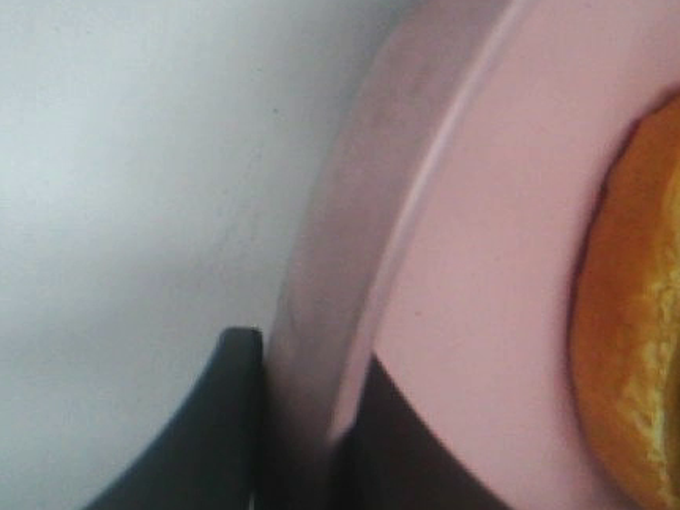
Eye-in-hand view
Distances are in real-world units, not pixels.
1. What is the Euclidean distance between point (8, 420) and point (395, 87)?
13.7 centimetres.
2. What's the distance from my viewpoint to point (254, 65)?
20.5 centimetres.
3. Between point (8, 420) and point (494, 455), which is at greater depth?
Point (8, 420).
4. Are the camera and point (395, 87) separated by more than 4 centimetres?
Yep.
